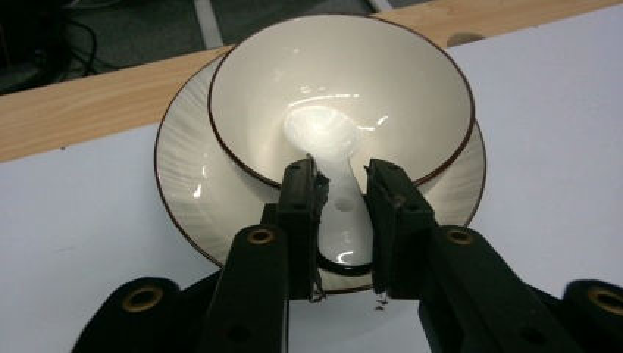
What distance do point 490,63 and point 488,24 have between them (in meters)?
0.101

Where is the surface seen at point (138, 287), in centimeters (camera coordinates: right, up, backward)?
(-3.4, -2.2, -6.2)

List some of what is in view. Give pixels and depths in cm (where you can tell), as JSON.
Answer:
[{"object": "white spoon", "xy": [323, 136]}, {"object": "cream bowl", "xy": [353, 81], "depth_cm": 18.4}, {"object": "matching plate", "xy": [182, 183], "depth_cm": 16.8}]

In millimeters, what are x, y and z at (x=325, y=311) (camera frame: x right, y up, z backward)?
(7, -66, -157)

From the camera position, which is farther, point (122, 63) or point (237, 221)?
point (122, 63)

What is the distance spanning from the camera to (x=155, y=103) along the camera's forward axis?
10.20 inches

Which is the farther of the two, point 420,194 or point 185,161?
point 185,161

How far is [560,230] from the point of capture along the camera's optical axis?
18.2cm

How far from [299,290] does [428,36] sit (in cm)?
31.2

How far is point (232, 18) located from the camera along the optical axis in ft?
4.600

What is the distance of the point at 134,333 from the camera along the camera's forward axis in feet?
0.170

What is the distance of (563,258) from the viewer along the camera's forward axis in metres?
0.173

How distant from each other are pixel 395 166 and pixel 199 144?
0.125 meters

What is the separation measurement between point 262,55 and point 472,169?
0.125 metres

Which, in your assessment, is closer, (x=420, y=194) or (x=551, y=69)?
(x=420, y=194)

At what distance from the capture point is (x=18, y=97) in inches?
10.29

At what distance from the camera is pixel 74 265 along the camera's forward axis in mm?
168

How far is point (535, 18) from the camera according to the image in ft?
1.101
